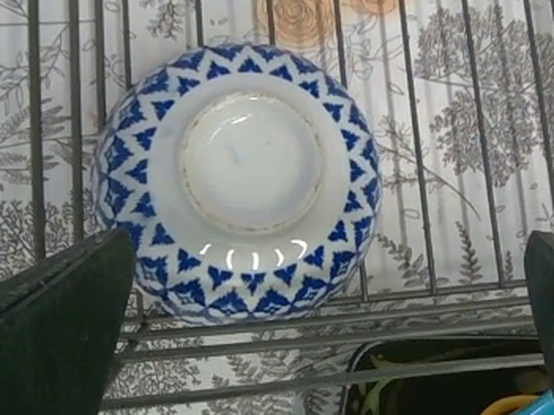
What would you say the width of the blue-and-white patterned bowl at <239, 177> is, in meters? Roughly is fine. Tell me briefly. Answer: Approximately 0.10 metres.
